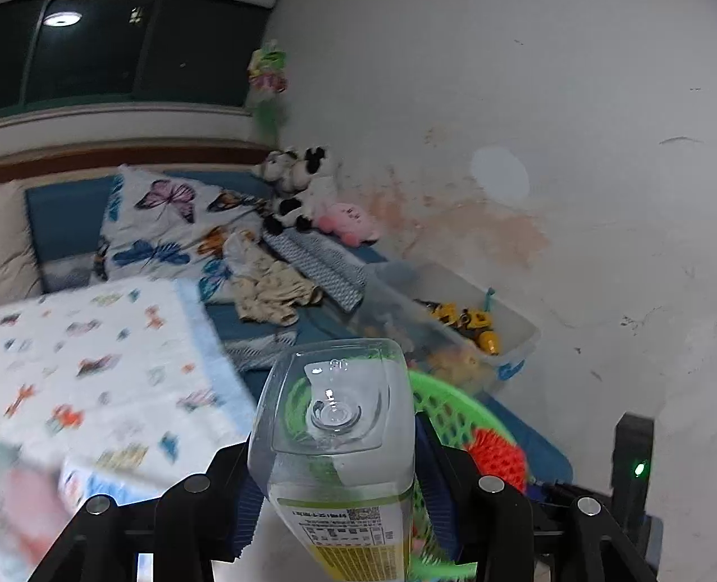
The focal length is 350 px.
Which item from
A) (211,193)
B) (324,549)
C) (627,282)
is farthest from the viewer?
(211,193)

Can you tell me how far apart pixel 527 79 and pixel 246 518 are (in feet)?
3.648

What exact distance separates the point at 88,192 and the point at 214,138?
0.987 metres

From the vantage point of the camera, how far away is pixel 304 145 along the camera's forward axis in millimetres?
1513

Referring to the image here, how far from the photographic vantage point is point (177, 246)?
3.362 ft

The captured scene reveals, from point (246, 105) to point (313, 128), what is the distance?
0.749 m

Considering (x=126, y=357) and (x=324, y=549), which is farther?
(x=126, y=357)

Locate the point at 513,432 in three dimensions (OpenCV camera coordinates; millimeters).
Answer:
(435, 378, 828)

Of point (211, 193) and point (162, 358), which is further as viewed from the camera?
point (211, 193)

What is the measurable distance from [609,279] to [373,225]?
0.819m

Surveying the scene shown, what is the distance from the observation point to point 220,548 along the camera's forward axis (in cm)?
5.5

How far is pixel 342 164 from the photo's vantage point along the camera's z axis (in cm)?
135.6

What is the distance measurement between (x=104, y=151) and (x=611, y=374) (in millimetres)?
1911

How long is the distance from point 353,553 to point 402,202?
45.58 inches

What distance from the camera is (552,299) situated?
2.729ft

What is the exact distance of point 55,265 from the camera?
0.830m

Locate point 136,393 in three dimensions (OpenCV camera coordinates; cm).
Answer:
(-23.3, 10.2, 29.7)

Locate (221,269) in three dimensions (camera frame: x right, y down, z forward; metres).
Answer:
(-0.441, -0.077, 1.060)

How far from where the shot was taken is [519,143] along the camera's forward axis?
842mm

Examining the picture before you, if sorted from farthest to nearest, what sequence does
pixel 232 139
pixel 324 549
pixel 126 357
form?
1. pixel 232 139
2. pixel 126 357
3. pixel 324 549

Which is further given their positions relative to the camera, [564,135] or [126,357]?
[564,135]

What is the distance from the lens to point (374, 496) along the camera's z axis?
7.5cm

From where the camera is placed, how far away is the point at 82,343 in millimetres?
329
